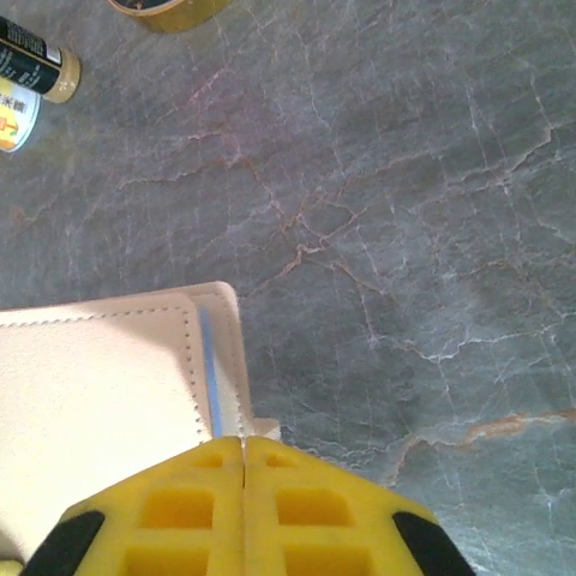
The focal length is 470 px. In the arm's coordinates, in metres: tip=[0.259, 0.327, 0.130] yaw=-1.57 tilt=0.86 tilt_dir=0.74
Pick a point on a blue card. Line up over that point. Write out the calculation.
Blue card: pixel (211, 375)
Going straight down, the gripper lands at: (427, 406)
Offset right in the image: about -0.017 m
Offset up in the image: about 0.016 m
Image right, in the arm's axes = (cos(yaw), sin(yaw)) = (cos(-1.57), sin(-1.57)) = (0.001, -1.000)
Image up, in the arm's axes = (-sin(yaw), cos(yaw)) = (1.000, 0.001)
Move = offset right * image right + offset up * image up = -0.017 * (0.001, -1.000) + 0.016 * (1.000, 0.001) = (0.016, 0.017) m
New position = tip + move = (0.259, 0.327) + (0.016, 0.017) = (0.275, 0.344) m
Distance to move = sqrt(0.016^2 + 0.017^2) = 0.023 m
Already lined up (within 0.02 m)? 0.023 >= 0.02, so no
